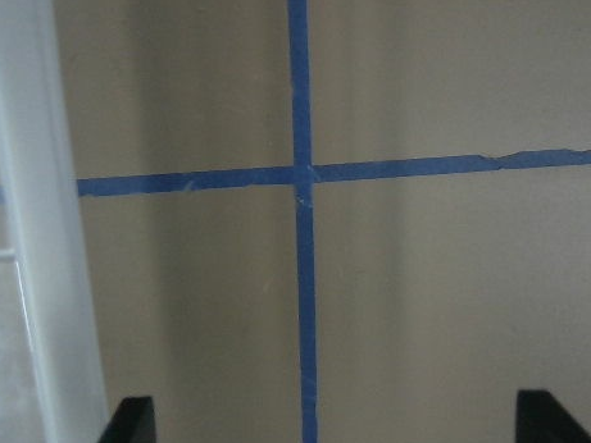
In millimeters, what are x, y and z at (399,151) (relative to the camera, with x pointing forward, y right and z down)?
(334, 58, -39)

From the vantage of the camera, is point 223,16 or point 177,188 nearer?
point 223,16

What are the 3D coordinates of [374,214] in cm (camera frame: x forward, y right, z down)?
(34.3, 4.5, -0.4)

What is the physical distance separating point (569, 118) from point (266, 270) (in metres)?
0.196

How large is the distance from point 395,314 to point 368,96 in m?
0.132

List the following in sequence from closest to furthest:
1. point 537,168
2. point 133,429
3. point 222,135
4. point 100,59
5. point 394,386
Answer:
point 133,429
point 100,59
point 222,135
point 537,168
point 394,386

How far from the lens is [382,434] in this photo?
15.29 inches

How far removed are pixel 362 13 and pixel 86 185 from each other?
171 millimetres

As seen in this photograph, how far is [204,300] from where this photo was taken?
34.2 centimetres

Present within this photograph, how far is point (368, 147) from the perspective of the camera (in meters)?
0.330

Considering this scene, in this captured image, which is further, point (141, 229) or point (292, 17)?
point (141, 229)

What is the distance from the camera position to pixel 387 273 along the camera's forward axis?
35.5 cm

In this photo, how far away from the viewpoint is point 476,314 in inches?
14.67

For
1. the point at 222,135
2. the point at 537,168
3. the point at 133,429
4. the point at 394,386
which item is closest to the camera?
the point at 133,429

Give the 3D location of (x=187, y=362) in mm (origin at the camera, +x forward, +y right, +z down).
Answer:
(352, -63, 83)

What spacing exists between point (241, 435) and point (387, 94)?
223 millimetres

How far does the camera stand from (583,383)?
1.317 feet

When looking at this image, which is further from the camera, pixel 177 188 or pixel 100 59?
pixel 177 188

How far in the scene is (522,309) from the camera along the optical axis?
37.7 centimetres

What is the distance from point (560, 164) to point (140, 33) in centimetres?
24.8

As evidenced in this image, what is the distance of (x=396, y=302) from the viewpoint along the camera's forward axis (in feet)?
1.186

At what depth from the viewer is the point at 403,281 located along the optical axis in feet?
1.175

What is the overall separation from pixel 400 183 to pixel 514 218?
0.247ft
